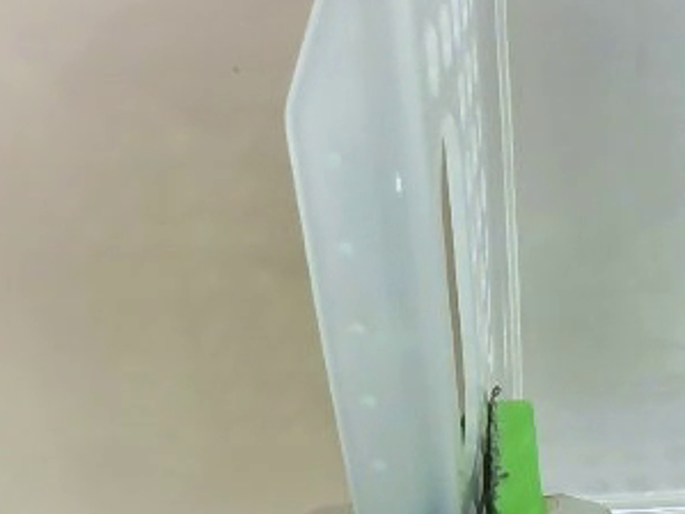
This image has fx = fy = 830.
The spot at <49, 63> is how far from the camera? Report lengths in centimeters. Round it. 19 cm
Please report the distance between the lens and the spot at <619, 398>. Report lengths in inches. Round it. 8 in
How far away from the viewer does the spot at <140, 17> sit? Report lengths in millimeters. 176 mm
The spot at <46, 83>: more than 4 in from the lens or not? yes
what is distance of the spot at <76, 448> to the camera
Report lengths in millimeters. 245 mm
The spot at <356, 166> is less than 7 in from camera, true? yes
